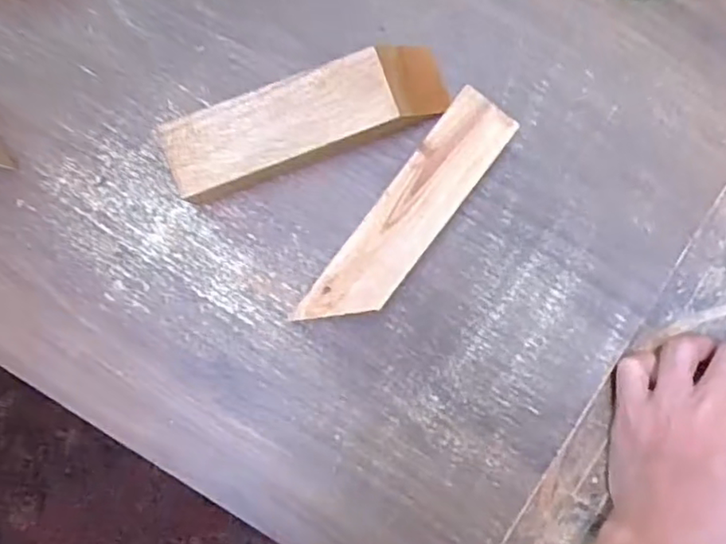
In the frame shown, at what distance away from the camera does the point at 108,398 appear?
373mm

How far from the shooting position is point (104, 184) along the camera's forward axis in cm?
37.4

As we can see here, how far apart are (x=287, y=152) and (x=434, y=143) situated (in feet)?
0.26

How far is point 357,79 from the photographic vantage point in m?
0.33

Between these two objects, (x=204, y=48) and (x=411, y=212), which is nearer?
(x=411, y=212)

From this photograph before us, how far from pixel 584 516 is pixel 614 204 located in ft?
0.64

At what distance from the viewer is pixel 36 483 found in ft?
4.40

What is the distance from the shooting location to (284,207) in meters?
0.37

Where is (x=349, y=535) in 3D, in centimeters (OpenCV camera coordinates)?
(-0.8, 15.8, 37.3)

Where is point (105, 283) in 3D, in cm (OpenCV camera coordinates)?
(-15.1, 0.7, 37.3)

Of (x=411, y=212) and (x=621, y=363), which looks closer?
(x=411, y=212)

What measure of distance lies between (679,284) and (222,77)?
1.012 feet

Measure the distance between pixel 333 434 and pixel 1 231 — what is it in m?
0.23

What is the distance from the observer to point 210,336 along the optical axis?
1.216 ft

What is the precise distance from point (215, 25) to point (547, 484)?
34.6 centimetres

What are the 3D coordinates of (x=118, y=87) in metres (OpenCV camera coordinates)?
(-0.145, -0.109, 0.376)

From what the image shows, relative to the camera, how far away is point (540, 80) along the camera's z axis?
1.211 feet

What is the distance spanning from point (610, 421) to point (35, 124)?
15.35 inches

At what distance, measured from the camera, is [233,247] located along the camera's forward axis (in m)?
0.37

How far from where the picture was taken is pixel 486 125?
0.33 meters
